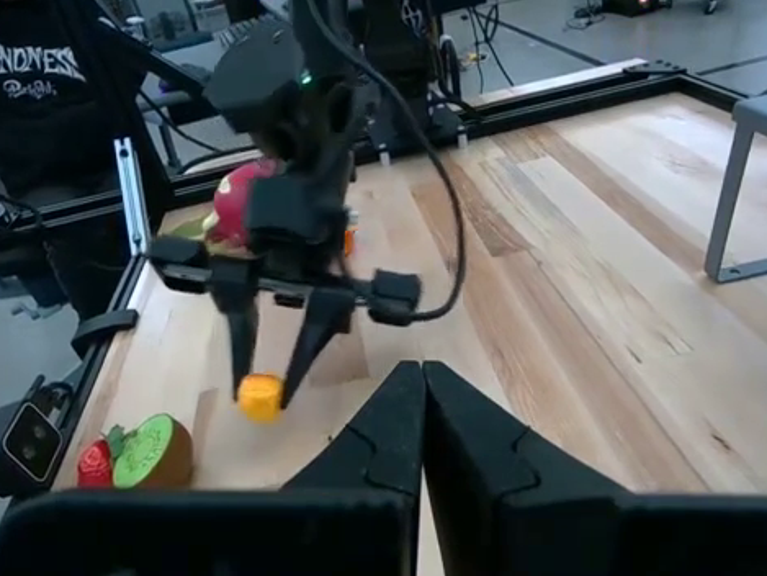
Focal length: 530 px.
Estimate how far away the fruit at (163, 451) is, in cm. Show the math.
Real size ≈ 4.4 cm
Endpoints: (121, 451), (192, 451)
Size in the image = 192 - 121 = 71 px
Depth = focal length × real size / size in the image = 530 × 4.4 / 71 = 32.8 cm
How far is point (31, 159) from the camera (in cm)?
141.2
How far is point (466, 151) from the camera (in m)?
0.71
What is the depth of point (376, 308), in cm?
35.4
